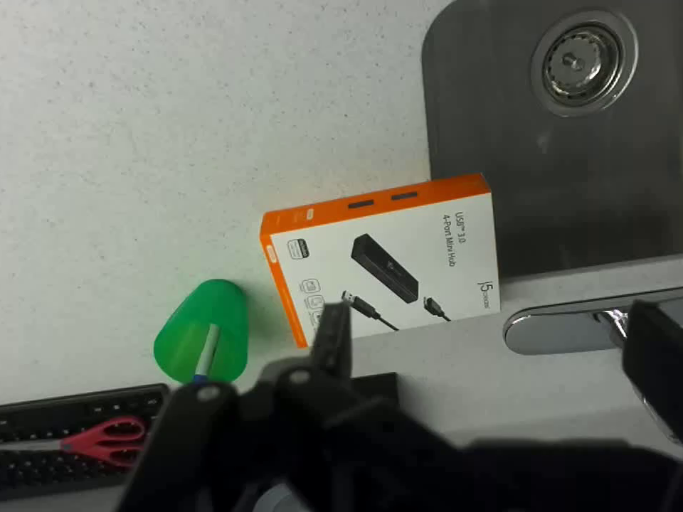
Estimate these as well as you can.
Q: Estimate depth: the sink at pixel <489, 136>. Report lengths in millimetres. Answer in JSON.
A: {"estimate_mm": 431}
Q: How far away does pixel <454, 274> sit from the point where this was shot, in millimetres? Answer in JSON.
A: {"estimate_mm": 452}
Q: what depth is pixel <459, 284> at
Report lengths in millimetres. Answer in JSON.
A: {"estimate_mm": 458}
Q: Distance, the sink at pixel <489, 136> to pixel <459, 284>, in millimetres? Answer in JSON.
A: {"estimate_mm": 131}
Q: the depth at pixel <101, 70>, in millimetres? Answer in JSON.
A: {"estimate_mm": 411}
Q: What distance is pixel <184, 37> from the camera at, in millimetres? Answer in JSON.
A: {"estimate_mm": 397}
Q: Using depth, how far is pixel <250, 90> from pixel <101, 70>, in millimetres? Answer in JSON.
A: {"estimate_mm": 110}
